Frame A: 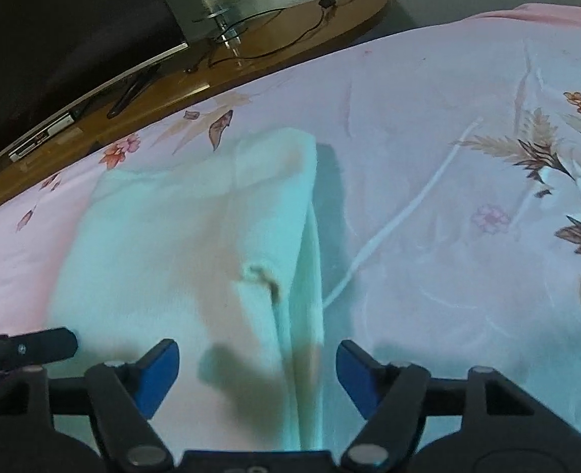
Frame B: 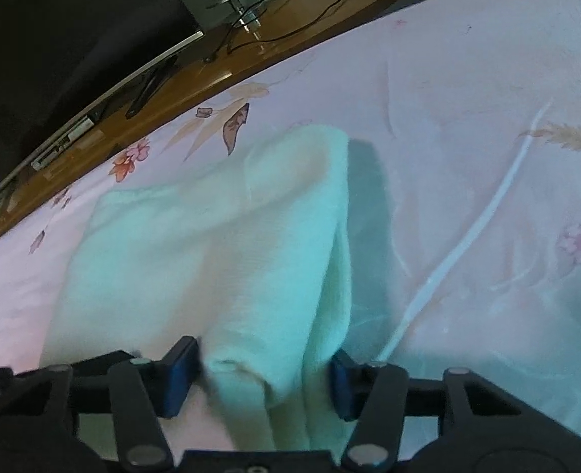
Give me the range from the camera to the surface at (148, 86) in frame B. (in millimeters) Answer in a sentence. The surface at (148, 86) in frame B has a depth from the camera of 783 mm.
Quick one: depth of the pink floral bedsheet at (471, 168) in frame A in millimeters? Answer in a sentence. The pink floral bedsheet at (471, 168) in frame A is at a depth of 235 mm.
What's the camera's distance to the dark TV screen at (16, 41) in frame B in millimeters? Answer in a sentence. The distance from the camera to the dark TV screen at (16, 41) in frame B is 642 mm.
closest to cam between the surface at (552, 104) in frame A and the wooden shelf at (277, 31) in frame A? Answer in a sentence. Comparing how far the surface at (552, 104) in frame A and the wooden shelf at (277, 31) in frame A are from the camera, the nearer is the surface at (552, 104) in frame A.
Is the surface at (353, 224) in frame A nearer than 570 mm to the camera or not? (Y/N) Y
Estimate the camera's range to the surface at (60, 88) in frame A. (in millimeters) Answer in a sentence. The estimated depth of the surface at (60, 88) in frame A from the camera is 798 mm.
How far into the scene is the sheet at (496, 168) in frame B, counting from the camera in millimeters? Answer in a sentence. In camera coordinates, the sheet at (496, 168) in frame B has a depth of 176 mm.
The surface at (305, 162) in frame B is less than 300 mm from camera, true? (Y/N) Y
